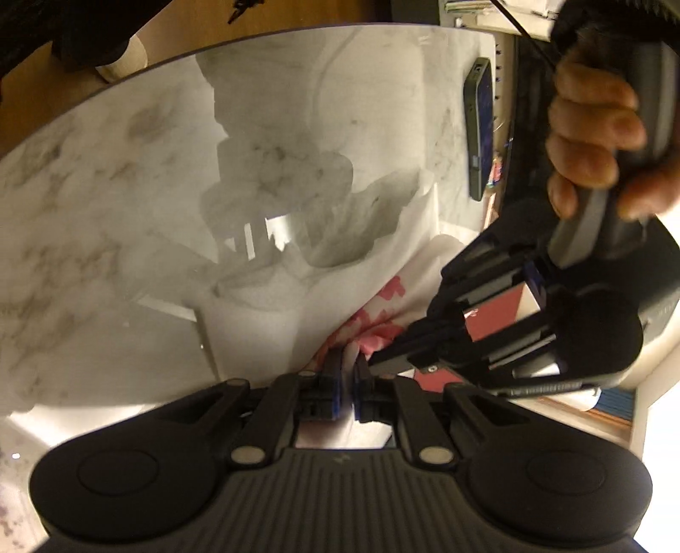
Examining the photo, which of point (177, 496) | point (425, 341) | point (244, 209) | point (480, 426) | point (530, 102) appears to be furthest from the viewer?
point (530, 102)

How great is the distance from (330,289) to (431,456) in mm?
107

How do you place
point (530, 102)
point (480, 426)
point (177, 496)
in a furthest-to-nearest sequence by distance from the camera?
point (530, 102) > point (480, 426) > point (177, 496)

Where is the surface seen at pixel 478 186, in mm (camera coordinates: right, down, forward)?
(149, -121, 315)

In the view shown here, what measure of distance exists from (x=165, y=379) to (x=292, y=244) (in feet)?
0.227

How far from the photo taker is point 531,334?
116 mm

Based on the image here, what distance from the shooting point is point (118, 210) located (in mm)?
61

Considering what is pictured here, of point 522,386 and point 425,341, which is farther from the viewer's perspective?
point 425,341

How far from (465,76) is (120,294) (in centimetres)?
29.0

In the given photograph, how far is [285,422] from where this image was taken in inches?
2.77

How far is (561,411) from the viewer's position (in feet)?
6.663

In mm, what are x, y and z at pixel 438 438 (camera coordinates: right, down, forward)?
(21, 32, 64)

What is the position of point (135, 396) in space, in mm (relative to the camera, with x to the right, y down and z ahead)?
(-67, 32, 82)

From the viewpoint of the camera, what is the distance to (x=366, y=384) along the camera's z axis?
105 mm

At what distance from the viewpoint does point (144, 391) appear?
0.085 metres

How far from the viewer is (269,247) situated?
11.2 cm

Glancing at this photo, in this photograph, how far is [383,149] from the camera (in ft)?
0.495

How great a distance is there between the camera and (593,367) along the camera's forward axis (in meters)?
0.096

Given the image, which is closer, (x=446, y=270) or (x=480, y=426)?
(x=480, y=426)

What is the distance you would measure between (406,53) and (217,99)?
120 millimetres

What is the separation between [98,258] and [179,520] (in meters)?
0.062

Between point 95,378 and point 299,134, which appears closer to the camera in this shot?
point 95,378
